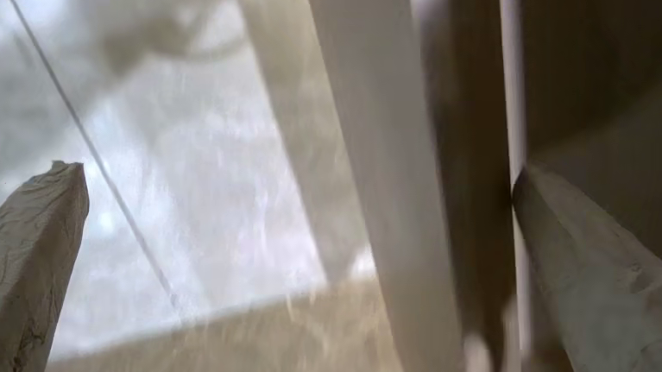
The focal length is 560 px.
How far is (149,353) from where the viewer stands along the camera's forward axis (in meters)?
0.643

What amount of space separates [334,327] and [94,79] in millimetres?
361

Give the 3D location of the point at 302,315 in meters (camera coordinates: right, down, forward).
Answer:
(-0.034, 0.150, 0.640)

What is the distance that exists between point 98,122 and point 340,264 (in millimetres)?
294

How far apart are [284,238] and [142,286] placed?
0.166 metres

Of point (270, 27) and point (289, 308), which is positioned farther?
point (289, 308)

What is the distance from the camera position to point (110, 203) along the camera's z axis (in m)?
0.527

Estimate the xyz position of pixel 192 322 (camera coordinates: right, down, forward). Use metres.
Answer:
(-0.166, 0.163, 0.645)

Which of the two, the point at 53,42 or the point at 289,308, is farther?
the point at 289,308

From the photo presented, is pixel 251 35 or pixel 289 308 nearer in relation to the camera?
pixel 251 35

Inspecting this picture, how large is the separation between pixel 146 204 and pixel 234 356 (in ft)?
0.680

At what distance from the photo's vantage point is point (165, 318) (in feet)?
2.031

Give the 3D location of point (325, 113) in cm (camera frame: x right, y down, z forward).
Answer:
(-0.7, -6.6, 52.0)

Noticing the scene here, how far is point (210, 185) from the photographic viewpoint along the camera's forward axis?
536mm

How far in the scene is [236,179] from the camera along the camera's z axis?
539 millimetres

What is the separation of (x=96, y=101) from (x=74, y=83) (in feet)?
0.076

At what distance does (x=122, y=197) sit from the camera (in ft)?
1.724

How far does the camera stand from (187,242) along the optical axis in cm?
56.6

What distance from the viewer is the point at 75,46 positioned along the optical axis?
0.446 metres

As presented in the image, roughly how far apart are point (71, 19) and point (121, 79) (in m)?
0.062

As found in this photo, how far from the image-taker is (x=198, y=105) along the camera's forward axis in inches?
19.42
